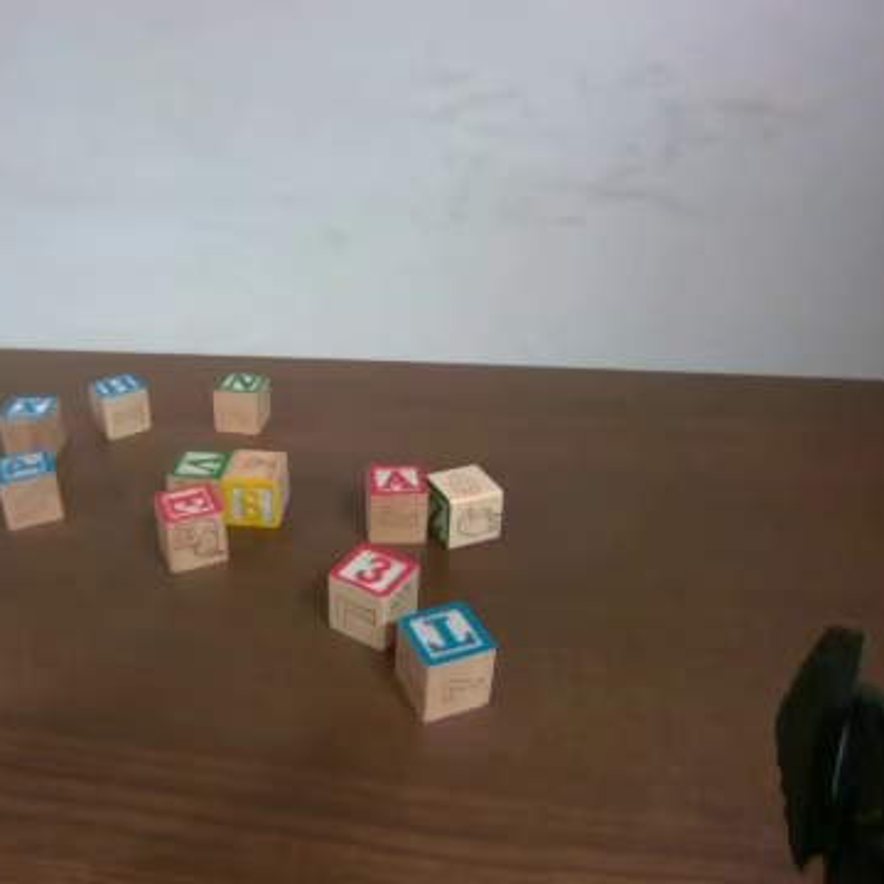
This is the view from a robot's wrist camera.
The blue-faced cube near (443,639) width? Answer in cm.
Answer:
4.3
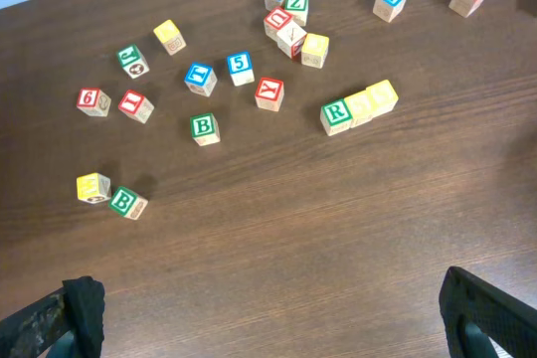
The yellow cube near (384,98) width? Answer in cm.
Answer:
3.2
